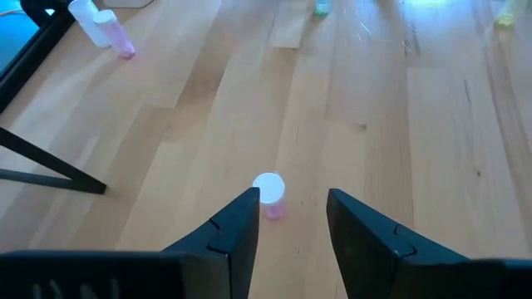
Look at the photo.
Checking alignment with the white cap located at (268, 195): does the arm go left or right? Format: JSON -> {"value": "left"}
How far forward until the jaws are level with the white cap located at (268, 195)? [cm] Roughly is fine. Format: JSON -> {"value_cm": 9}
